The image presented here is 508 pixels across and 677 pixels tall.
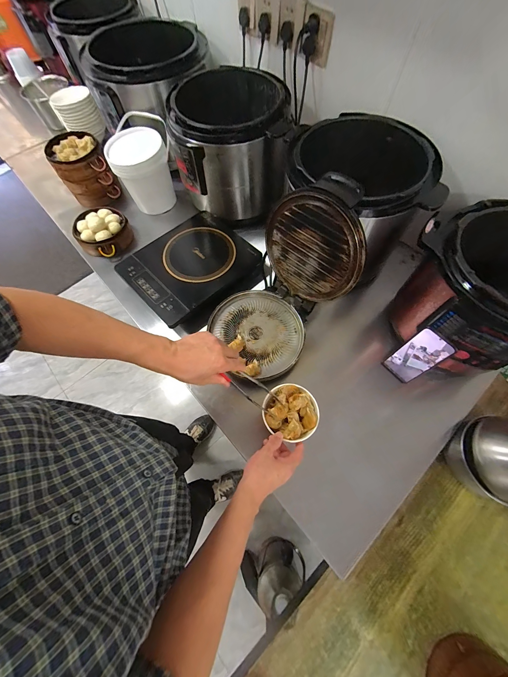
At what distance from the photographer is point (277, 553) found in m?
0.958

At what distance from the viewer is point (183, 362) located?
16.24 inches

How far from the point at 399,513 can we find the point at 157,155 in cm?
114.3

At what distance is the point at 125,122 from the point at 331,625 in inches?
55.39

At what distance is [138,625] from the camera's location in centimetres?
21.8

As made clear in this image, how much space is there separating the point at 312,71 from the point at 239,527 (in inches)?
44.08

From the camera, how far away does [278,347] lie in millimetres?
643

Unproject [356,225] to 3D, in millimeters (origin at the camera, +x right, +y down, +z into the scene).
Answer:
(194, -214, 478)

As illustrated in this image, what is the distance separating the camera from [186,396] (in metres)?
1.438

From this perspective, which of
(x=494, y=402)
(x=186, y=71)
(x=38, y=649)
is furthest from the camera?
(x=186, y=71)

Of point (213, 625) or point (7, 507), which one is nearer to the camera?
point (7, 507)

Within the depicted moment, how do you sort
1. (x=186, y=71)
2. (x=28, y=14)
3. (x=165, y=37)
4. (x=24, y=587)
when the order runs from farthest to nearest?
(x=28, y=14) → (x=165, y=37) → (x=186, y=71) → (x=24, y=587)

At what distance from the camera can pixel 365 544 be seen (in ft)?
1.615

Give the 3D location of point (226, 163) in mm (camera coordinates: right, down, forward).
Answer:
(-73, -471, 680)

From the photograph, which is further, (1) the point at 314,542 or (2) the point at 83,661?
(1) the point at 314,542

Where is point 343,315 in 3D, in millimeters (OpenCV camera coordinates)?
(330, -84, 933)

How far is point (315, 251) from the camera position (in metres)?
0.555

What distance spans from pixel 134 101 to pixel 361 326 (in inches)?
40.36

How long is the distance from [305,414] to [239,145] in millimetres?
678

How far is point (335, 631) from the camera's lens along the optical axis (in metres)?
0.502

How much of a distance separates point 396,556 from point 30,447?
0.711 m

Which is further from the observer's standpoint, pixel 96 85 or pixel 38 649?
pixel 96 85

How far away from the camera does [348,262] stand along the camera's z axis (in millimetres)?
518
